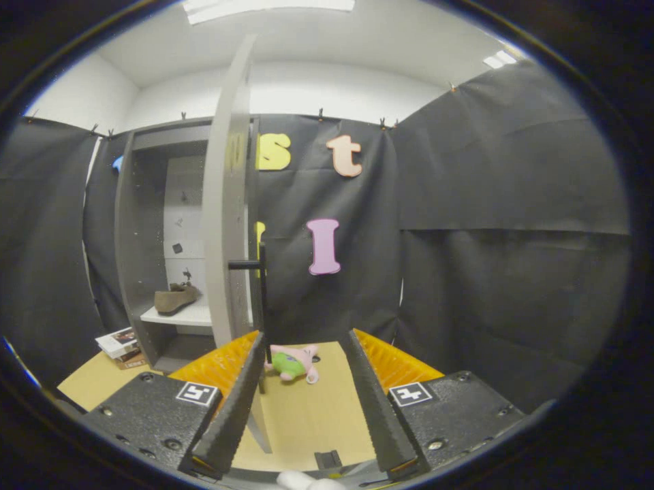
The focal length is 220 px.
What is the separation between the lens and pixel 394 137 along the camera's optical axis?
41.55 inches

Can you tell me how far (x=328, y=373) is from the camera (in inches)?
27.64

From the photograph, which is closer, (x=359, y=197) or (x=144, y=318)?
(x=144, y=318)

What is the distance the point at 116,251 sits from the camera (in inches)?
15.83

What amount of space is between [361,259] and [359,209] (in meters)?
0.281

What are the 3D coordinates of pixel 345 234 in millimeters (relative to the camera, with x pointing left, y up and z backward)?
(-86, 57, -1048)

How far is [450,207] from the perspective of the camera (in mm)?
769

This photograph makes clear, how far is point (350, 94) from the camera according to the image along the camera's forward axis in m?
1.140

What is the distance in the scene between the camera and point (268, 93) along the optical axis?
1.057 m

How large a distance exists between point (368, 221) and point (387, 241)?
144 mm

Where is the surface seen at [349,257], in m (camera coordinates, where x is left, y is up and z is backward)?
(-0.112, -0.070, -1.086)

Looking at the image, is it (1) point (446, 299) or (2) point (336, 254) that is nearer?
(1) point (446, 299)

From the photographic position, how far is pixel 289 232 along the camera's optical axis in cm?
100.8

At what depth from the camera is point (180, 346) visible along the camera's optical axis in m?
0.599

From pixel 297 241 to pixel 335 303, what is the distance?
397mm

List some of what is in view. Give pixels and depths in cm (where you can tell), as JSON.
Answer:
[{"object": "pale grey laminate cabinet door", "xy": [227, 224]}, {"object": "tan floor", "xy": [303, 415], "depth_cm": 45.1}, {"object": "tall grey shoe cabinet", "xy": [139, 272], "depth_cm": 49.6}, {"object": "white shelf", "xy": [181, 316], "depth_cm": 51.3}]

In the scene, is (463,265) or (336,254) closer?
(463,265)

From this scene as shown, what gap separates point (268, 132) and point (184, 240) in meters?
0.732
